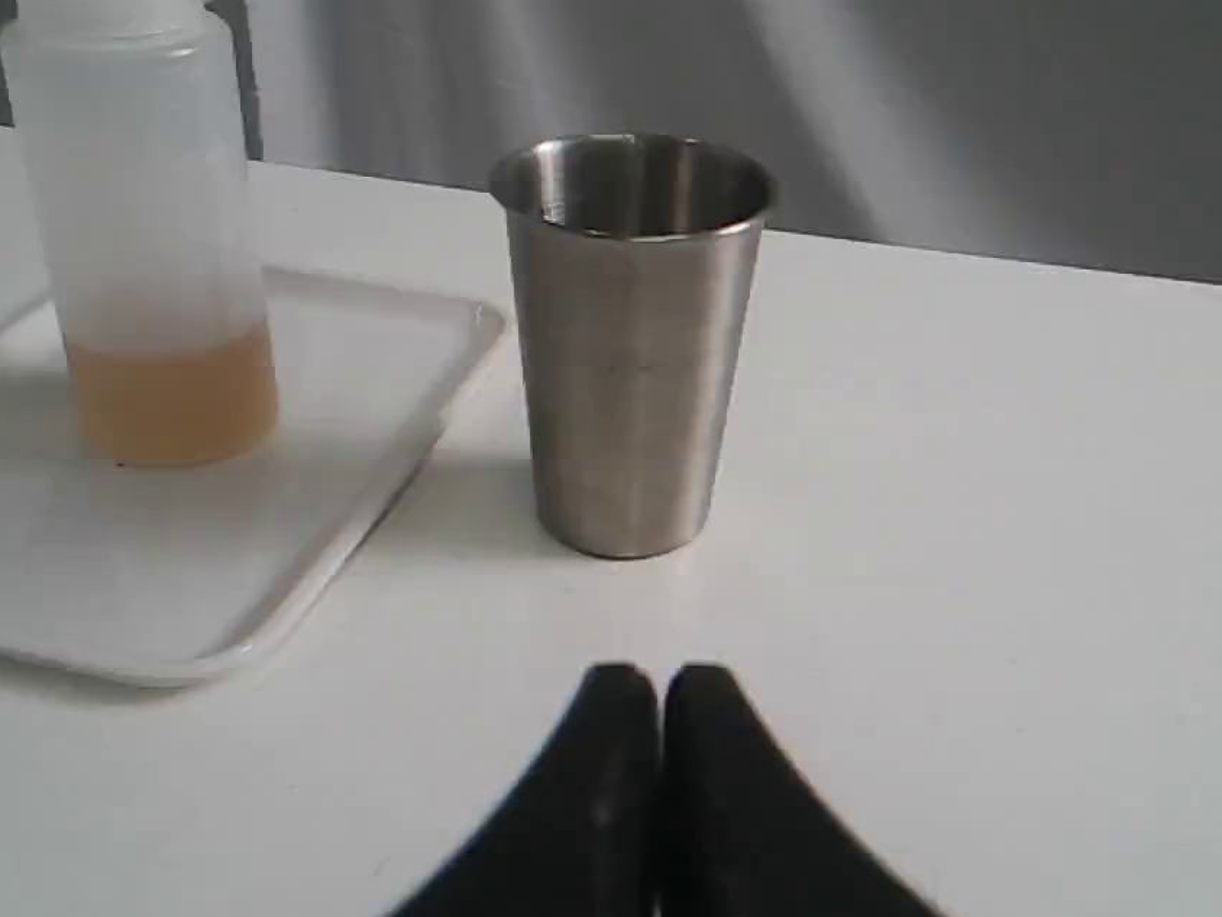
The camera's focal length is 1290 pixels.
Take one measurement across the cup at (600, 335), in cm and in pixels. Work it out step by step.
Actual size ~ 14.9 cm
Edge pixels: (558, 541), (643, 134)
Size in pixels = sqrt((643 - 558)**2 + (541 - 134)**2) = 416 px
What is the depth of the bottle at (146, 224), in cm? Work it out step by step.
Actual size ~ 6.7 cm
Edge pixels: (43, 239), (250, 210)
Size in pixels = sqrt((250 - 43)**2 + (239 - 210)**2) = 209 px
Distance from the camera = focal length * actual size / size in pixels = 1290 * 6.7 / 209 = 41.4 cm
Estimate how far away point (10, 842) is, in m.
0.332
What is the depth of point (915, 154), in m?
1.286
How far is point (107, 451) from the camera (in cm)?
48.1
